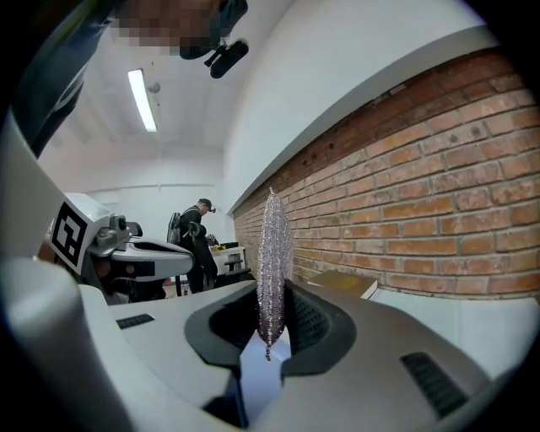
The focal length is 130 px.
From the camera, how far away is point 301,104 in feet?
1.624

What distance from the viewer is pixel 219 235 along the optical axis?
106.84 inches

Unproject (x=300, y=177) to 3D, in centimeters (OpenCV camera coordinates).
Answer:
(17.5, -25.5, 76.5)

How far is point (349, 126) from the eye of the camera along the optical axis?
0.442m

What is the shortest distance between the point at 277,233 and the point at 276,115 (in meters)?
0.913

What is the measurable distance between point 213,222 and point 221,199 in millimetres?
557

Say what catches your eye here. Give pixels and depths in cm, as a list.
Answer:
- person (195, 241): 113.1 cm
- scrubber (272, 261): 9.5 cm

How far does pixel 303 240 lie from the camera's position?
0.770 meters

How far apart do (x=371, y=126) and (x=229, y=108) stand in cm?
248.9

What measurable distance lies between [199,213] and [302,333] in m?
1.847

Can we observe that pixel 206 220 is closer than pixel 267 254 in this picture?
No

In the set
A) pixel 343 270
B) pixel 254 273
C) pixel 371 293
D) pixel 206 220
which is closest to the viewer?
pixel 371 293

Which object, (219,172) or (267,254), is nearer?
(267,254)

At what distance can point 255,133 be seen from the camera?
1023 mm

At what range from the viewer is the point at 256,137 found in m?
1.009

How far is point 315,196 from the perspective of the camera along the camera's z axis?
0.669m

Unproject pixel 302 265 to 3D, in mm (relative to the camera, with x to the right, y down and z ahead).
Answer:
(191, 301, 780)

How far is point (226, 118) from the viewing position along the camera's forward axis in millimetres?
2041
